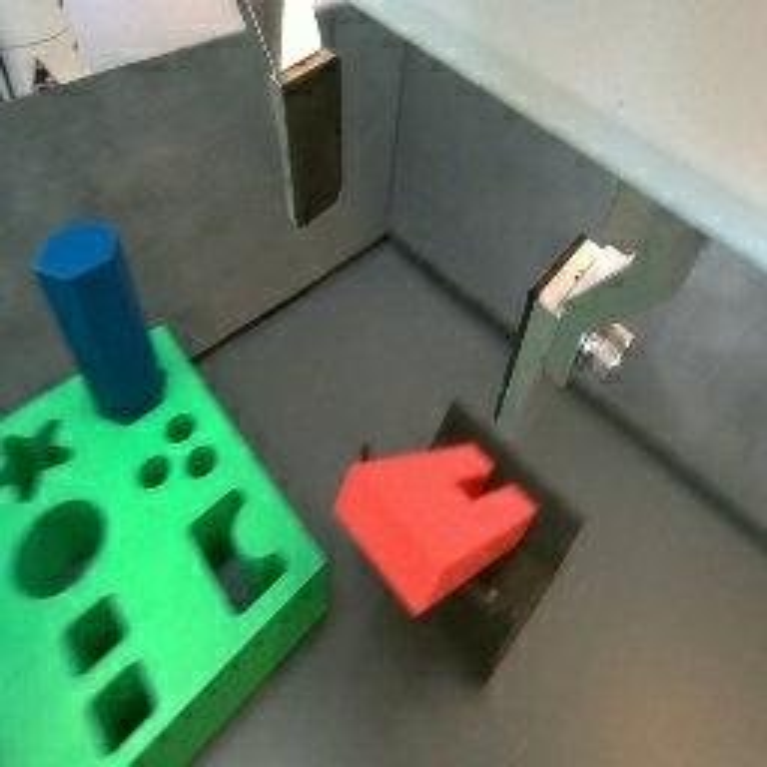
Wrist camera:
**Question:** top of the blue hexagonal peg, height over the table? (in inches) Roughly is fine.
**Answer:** 6 inches

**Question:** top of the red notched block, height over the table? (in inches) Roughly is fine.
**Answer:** 5 inches

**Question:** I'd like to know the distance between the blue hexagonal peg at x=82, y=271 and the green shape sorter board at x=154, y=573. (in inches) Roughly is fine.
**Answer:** 6 inches

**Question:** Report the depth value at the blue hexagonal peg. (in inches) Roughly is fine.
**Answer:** 11 inches

